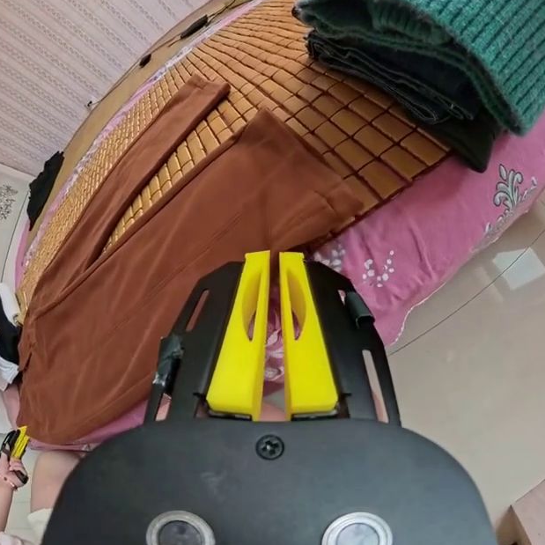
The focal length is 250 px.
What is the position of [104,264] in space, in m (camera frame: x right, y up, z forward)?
(-0.259, 0.008, 0.329)

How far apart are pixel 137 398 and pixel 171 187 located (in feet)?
0.85

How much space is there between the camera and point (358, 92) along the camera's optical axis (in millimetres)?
198

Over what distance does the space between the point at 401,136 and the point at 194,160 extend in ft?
0.83

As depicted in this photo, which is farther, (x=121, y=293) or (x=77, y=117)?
(x=77, y=117)

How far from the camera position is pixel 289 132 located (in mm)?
214

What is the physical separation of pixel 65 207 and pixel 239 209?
82.1cm

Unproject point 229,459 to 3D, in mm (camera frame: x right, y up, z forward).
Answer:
(-9, -40, 44)

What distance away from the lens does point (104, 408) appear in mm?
262

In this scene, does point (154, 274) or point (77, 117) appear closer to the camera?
point (154, 274)

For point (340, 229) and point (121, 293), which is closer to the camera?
point (340, 229)

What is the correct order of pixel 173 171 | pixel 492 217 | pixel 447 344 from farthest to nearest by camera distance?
pixel 447 344, pixel 173 171, pixel 492 217

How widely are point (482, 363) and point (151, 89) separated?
1154 mm

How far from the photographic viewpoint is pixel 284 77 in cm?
26.0

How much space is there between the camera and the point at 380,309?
184 mm

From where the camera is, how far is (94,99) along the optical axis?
3.664 ft

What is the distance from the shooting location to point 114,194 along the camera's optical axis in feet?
1.34

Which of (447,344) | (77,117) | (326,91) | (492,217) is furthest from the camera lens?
(77,117)

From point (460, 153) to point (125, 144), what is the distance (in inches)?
25.24

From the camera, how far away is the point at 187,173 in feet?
0.93

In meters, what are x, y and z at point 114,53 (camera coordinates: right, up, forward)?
(-0.976, 1.311, 0.935)

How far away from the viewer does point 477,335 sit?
0.46 metres

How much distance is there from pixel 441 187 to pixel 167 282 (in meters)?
0.27
